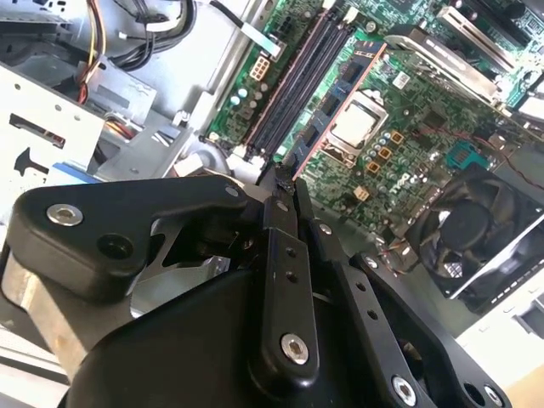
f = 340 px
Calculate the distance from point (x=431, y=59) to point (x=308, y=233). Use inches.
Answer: It comes to 7.5 inches.
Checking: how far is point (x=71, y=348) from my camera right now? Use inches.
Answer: 2.4 inches from the camera.
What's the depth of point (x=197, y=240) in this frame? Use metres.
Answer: About 0.107 metres from the camera.
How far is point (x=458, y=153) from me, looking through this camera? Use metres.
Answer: That's 0.338 metres.
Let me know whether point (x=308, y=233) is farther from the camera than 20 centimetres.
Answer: No.
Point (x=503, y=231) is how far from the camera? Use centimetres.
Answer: 24.2 centimetres.
